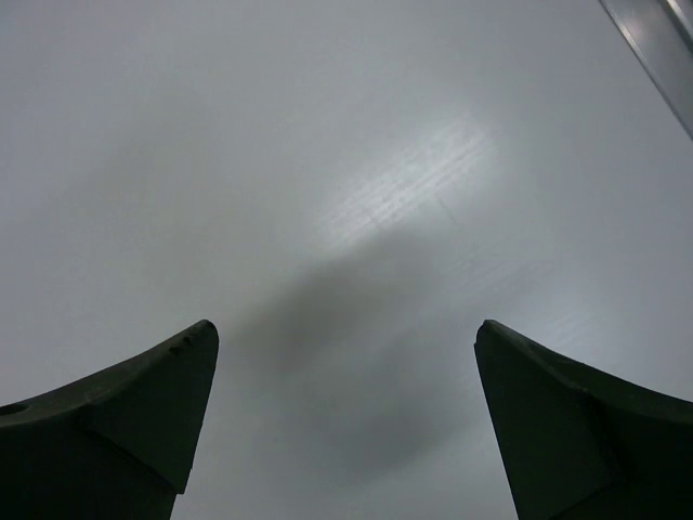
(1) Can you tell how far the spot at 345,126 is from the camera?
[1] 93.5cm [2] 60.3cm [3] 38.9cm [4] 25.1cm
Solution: [4] 25.1cm
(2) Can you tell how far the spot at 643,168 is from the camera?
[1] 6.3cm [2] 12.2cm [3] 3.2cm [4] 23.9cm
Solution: [4] 23.9cm
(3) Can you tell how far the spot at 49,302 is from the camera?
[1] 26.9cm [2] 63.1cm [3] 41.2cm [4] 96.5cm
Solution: [1] 26.9cm
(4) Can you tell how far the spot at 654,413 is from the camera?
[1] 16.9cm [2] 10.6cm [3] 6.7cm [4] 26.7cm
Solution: [3] 6.7cm
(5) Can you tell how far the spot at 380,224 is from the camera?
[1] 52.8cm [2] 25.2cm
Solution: [2] 25.2cm
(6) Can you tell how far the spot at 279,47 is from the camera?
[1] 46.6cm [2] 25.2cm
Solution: [2] 25.2cm
